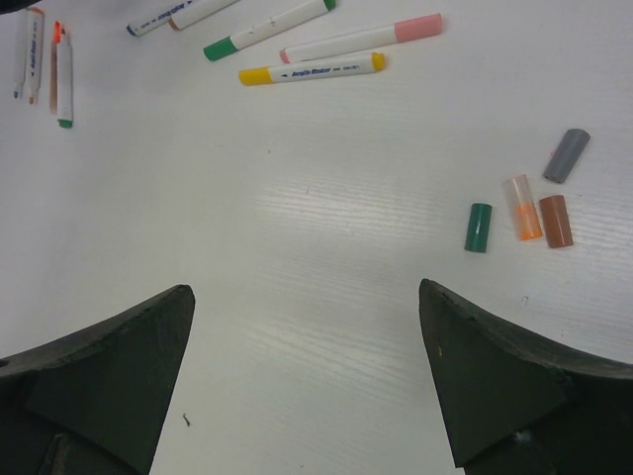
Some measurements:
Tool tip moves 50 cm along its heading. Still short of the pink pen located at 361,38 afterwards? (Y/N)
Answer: N
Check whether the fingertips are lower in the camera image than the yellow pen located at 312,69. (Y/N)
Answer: Y
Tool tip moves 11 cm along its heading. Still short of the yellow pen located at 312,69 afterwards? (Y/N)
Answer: Y
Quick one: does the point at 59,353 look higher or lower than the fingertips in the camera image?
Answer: lower
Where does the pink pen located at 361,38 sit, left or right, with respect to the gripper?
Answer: right
